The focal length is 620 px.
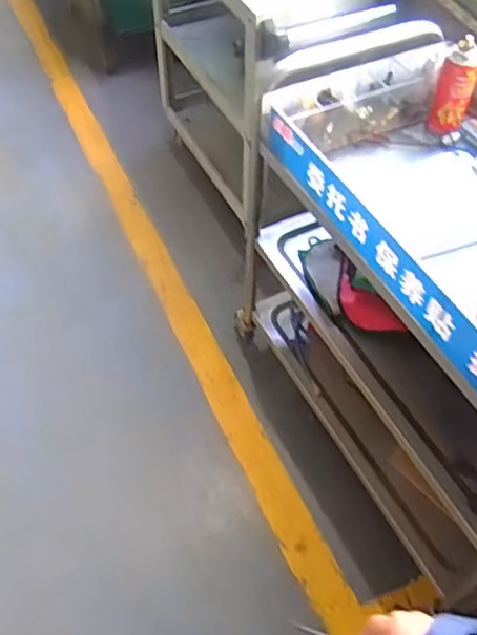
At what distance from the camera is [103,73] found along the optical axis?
2.501m

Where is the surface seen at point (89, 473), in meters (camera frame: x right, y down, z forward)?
(-0.368, 0.386, 1.548)

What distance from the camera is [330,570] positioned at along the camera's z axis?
1392 millimetres

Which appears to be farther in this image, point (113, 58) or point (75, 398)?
point (113, 58)

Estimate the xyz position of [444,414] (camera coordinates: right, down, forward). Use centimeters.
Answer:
(36.5, 17.0, 111.4)

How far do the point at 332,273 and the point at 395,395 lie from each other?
0.972ft

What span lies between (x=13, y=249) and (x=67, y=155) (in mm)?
459

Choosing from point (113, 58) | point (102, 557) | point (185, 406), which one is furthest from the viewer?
point (113, 58)

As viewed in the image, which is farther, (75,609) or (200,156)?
(200,156)

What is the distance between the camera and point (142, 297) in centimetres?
183.0

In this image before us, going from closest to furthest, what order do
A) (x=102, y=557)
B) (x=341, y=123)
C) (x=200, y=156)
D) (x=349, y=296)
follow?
1. (x=341, y=123)
2. (x=349, y=296)
3. (x=102, y=557)
4. (x=200, y=156)

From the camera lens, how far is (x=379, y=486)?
1.343 meters

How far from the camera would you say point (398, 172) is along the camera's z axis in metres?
1.254

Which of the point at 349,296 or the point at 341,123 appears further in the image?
the point at 349,296

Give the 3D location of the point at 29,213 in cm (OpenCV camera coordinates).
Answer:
(-68.3, -34.1, 200.8)

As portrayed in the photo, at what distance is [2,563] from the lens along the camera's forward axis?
1415mm

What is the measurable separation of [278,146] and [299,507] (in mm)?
852

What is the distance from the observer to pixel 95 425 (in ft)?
5.297

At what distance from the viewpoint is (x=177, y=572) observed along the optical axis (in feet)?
4.620

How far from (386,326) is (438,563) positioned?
1.588 ft

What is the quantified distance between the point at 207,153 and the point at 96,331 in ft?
2.515

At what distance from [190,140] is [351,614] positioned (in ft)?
4.936

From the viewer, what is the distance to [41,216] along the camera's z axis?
6.536ft
